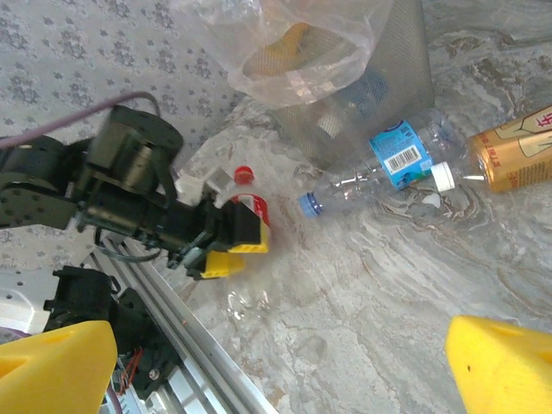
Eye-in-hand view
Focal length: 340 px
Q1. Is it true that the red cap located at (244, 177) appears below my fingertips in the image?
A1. no

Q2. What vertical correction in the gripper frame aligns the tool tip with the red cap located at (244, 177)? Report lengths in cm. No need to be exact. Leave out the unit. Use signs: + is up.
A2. -11

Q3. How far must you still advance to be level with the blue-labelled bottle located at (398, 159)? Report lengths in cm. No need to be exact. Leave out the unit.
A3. 29

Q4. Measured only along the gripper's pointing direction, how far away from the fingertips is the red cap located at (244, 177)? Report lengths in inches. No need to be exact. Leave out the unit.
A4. 17

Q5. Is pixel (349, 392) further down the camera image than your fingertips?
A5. yes

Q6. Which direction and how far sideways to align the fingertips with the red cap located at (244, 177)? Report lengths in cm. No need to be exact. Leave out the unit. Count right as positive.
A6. -5

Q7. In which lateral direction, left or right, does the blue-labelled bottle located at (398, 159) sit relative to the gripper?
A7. right

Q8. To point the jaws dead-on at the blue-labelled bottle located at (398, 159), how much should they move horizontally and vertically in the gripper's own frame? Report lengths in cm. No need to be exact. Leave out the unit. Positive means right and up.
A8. [13, -4]

